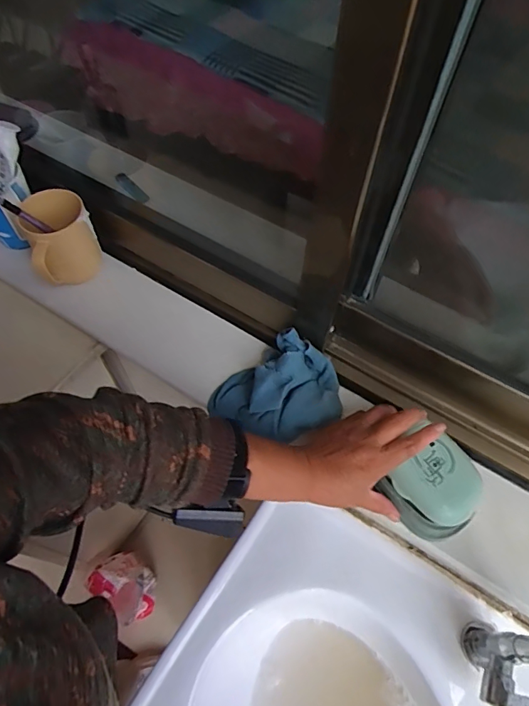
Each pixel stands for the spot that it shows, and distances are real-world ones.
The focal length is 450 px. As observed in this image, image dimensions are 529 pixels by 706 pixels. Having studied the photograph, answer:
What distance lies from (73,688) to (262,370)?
1.159 ft

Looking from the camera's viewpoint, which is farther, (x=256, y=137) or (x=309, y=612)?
(x=256, y=137)

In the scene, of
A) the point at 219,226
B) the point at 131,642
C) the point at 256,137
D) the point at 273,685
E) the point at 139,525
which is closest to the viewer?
the point at 273,685

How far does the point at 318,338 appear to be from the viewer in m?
0.557

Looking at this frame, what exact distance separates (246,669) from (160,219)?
597mm

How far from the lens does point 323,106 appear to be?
1.435 meters

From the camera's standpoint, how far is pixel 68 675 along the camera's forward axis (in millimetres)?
247

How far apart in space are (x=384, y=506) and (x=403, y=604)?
14.5cm

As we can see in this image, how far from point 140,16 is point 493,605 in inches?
80.14

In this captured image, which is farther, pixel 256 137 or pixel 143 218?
pixel 256 137

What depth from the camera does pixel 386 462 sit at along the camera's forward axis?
0.454 m

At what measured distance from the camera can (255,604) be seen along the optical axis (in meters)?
0.541

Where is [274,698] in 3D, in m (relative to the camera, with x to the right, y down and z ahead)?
(0.013, 0.450, 0.588)

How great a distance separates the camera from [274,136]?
1.535 metres

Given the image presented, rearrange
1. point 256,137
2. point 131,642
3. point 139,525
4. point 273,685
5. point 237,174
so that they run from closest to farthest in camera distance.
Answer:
point 273,685, point 131,642, point 139,525, point 256,137, point 237,174

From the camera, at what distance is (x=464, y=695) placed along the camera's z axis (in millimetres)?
487

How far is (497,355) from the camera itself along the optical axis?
0.584 metres

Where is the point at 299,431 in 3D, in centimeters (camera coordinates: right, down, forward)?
(4.1, 9.1, 52.8)

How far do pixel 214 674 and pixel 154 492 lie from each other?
30.2cm

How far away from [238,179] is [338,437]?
4.873ft

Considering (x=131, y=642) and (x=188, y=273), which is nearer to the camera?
(x=188, y=273)

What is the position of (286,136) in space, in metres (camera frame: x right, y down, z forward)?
(0.072, -0.723, 1.514)

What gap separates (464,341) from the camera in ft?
1.892
